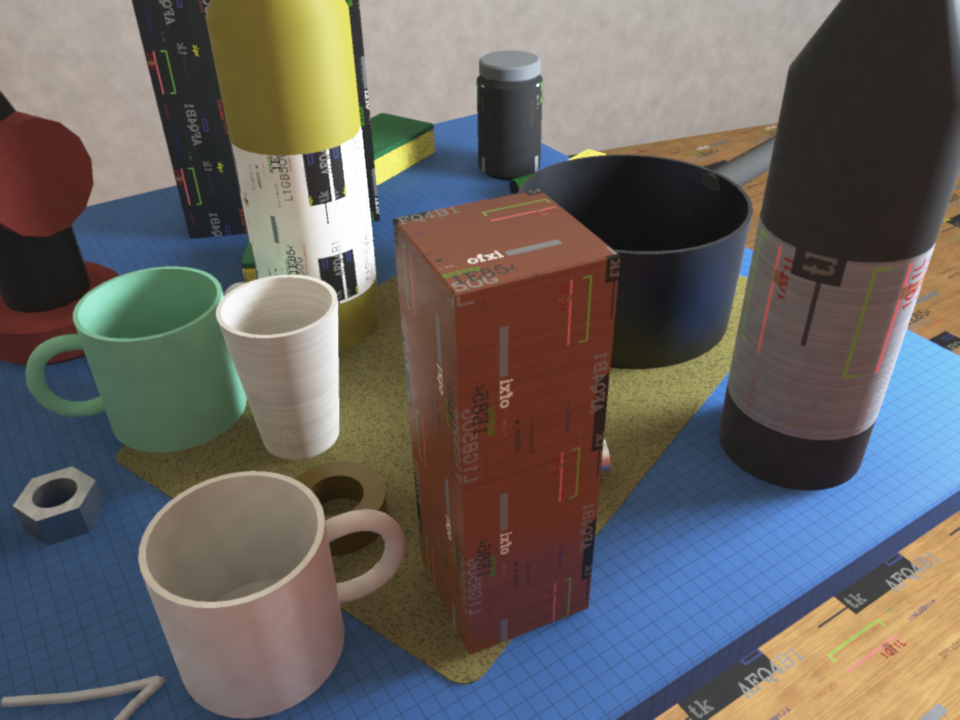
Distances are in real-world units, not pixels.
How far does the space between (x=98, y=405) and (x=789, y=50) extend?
11.434ft

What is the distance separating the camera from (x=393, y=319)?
0.660 meters

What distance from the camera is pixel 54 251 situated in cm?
60.0

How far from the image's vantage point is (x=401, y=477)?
51.4 cm

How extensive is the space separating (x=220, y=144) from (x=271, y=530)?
434 millimetres

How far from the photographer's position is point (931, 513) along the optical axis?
49.4 cm

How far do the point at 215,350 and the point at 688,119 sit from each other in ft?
10.586

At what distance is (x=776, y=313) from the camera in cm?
45.0

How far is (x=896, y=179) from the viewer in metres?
0.385

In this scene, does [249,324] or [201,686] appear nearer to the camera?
[201,686]

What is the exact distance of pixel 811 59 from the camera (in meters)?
0.392

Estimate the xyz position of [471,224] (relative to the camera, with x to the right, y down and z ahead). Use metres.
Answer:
(-0.003, -0.054, 0.333)

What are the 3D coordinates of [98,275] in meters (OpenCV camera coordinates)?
(-0.300, -0.066, 0.658)

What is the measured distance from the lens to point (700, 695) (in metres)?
1.403

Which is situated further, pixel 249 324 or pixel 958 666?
pixel 958 666

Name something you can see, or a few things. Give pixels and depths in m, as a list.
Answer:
- nut (65, 515): 0.470 m
- jar (509, 114): 0.831 m

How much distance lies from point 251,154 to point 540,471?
0.308 meters

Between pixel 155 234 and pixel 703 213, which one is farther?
pixel 155 234
